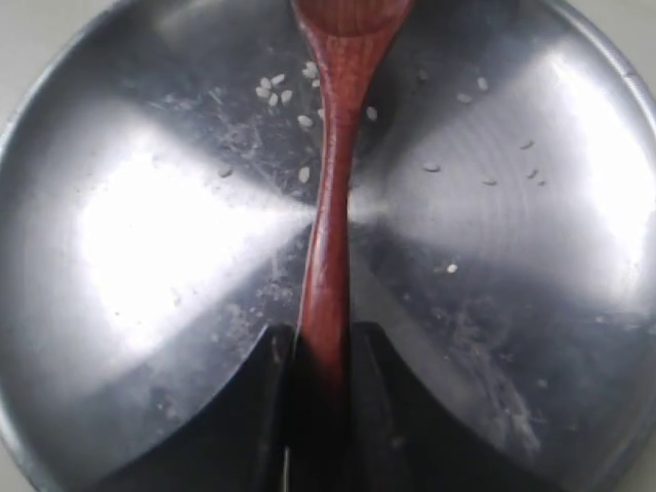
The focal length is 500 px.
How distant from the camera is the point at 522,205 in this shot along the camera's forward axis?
15.2 cm

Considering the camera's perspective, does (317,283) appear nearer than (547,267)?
Yes

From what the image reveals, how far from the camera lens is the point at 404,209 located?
0.155 meters

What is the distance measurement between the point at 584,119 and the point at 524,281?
55mm

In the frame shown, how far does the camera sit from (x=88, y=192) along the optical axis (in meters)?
0.157

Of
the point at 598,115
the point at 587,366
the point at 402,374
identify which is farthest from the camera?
the point at 598,115

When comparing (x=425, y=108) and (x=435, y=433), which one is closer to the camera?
(x=435, y=433)

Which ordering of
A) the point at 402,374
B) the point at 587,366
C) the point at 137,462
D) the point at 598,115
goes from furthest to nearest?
the point at 598,115, the point at 587,366, the point at 402,374, the point at 137,462

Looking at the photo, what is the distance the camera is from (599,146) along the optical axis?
6.02 inches

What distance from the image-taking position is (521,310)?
142 millimetres

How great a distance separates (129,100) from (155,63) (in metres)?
0.016

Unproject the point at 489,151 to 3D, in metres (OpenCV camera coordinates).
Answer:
(0.051, -0.023, 0.159)

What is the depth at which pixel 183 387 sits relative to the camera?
139 mm

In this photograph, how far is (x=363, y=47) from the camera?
132 mm

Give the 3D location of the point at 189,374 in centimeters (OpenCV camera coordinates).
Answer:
(-3.8, 4.1, 14.0)

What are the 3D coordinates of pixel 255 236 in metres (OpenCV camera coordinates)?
(-0.022, 0.004, 0.154)

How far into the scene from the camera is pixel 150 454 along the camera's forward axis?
67mm

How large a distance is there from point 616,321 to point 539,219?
3.4 cm

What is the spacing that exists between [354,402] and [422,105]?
0.106 m

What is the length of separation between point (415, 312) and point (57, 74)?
133 mm

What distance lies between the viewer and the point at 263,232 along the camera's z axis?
0.507ft

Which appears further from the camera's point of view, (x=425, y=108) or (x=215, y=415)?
(x=425, y=108)
